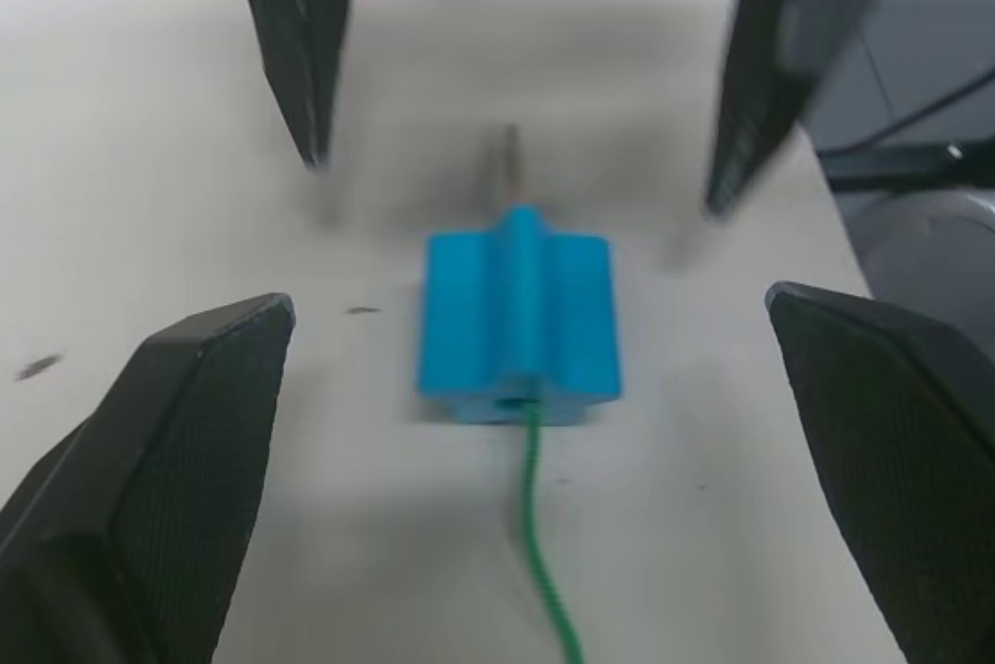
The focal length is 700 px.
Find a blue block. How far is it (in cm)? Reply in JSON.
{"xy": [518, 316], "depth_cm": 11.1}
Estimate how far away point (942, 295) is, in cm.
27.5
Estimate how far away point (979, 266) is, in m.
0.267
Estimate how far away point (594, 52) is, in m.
0.170
